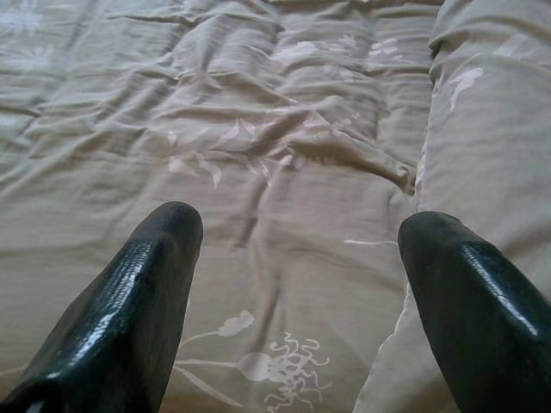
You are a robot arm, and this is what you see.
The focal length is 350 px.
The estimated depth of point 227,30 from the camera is 533 mm.
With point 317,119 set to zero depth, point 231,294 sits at -111 mm.
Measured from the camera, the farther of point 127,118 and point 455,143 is point 127,118.
